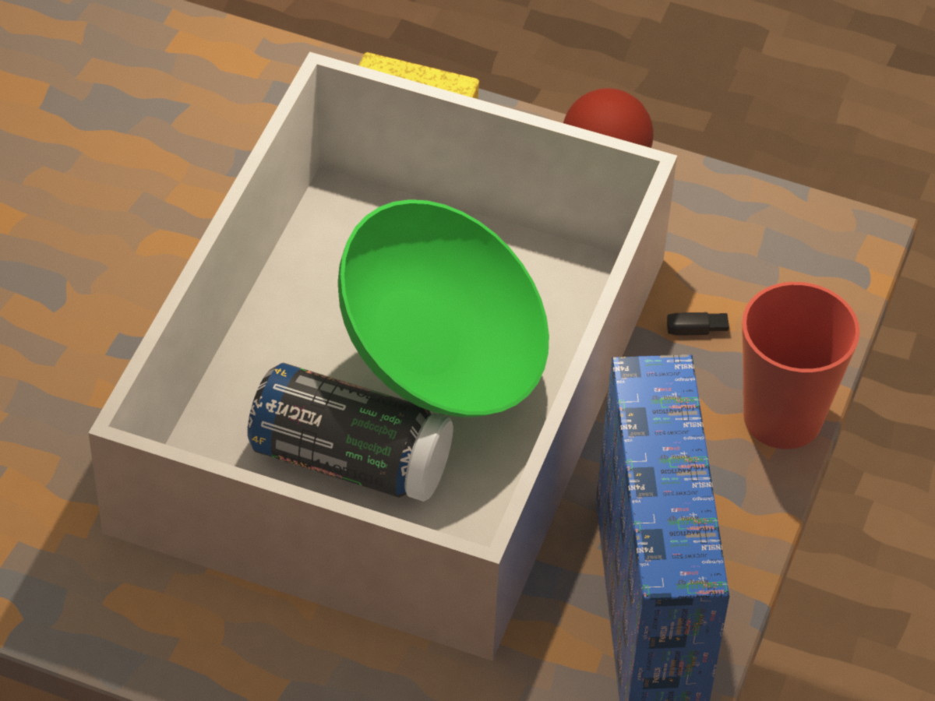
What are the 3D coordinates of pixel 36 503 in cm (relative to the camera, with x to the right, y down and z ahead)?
(-31.4, 11.2, 190.9)

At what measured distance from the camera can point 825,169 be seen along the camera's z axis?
3.19 m

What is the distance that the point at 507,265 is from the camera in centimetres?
197.8

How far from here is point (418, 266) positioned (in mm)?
1970

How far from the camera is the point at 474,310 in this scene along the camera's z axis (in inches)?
77.92

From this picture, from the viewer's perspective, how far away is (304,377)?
1901mm

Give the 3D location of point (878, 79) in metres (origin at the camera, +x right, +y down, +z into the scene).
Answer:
(0.515, -0.341, 3.286)

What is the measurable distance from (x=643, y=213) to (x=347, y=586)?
0.36m

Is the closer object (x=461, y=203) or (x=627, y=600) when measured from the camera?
(x=627, y=600)

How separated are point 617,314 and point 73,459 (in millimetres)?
415

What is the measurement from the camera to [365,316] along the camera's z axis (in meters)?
1.93

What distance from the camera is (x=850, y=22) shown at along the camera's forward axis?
3.35 meters

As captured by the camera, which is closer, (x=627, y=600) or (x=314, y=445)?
(x=627, y=600)

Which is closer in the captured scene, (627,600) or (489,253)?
(627,600)

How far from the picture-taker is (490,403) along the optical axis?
6.303ft

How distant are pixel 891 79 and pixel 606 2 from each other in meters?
0.38

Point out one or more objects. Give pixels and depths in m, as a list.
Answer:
- cup (796, 341): 1.958 m
- jar (349, 432): 1.876 m

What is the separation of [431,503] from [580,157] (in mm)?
297
